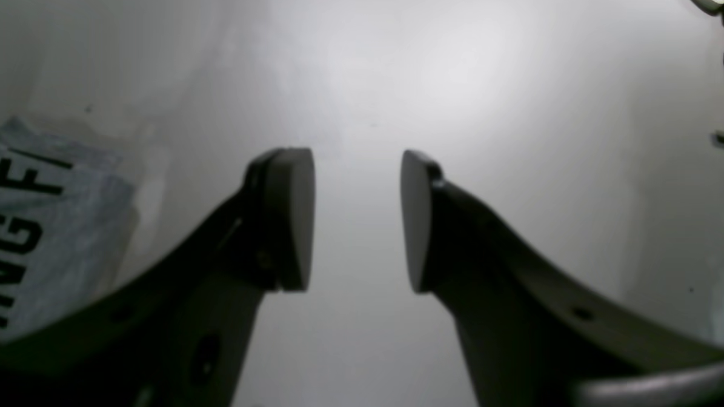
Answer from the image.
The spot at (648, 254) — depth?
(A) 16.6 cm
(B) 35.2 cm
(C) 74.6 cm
B
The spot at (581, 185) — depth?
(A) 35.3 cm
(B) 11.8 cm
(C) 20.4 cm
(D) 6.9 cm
A
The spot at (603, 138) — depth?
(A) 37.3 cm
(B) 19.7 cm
A
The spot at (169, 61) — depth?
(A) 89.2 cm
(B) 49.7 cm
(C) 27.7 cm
C
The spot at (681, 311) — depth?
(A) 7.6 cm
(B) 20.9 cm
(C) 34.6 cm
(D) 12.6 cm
C
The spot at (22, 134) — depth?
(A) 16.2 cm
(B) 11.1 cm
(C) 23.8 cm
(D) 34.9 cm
C
